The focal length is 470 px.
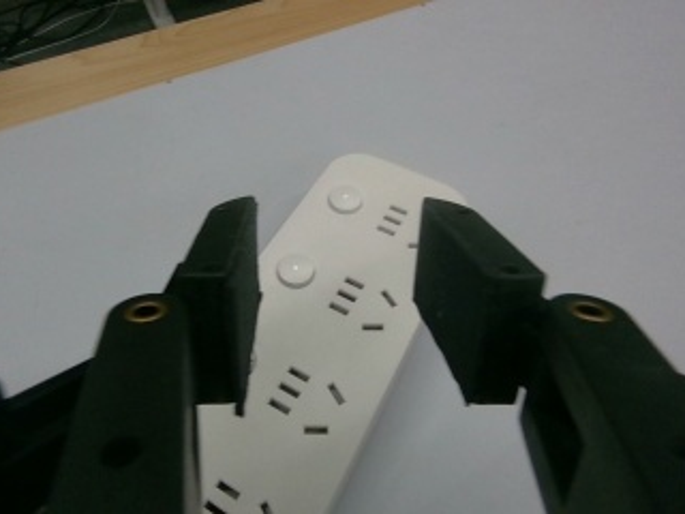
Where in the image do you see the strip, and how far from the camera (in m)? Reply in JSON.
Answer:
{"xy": [335, 322], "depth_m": 0.171}

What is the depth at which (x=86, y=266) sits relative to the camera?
8.37 inches

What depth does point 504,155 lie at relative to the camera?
10.89 inches

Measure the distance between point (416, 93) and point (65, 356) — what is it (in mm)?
250

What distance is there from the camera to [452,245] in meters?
0.092

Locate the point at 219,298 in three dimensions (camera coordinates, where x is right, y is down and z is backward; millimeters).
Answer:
(-21, 7, -78)

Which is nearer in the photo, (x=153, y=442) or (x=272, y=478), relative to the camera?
(x=153, y=442)

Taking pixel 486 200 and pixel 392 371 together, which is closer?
pixel 392 371

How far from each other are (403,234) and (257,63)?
18.6 centimetres

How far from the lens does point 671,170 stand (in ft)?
0.915

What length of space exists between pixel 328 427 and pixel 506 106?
241 millimetres

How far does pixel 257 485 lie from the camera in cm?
13.8

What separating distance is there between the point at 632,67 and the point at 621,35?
0.042 m

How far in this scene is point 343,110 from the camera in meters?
0.288

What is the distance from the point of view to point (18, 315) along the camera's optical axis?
196mm

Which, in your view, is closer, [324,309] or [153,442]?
[153,442]

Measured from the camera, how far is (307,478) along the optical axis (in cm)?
14.0

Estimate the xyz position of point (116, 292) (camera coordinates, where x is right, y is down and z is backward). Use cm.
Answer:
(-10.4, 1.6, -20.6)
